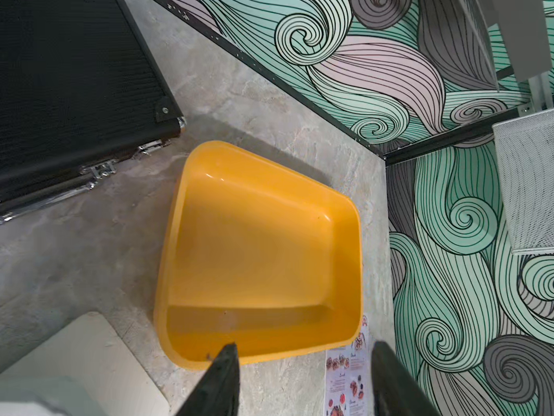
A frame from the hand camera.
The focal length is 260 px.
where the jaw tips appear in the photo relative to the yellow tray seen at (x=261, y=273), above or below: Below.
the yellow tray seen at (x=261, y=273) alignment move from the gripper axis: 0.07 metres to the left / 0.20 metres down.
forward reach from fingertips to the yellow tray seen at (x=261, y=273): 0.27 metres.
